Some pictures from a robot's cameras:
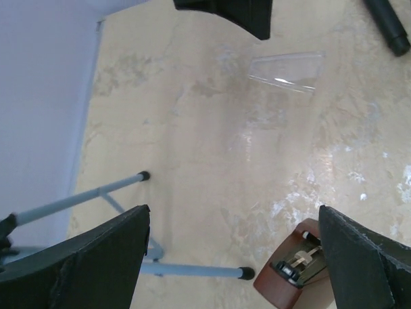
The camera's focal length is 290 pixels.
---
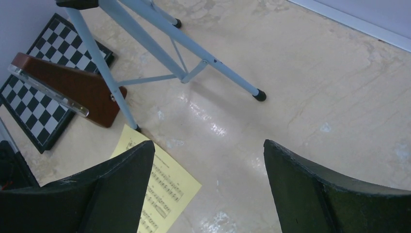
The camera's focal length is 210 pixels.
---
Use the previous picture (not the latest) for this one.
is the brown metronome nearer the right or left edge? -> Right.
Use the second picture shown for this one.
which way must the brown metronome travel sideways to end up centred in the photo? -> Right.
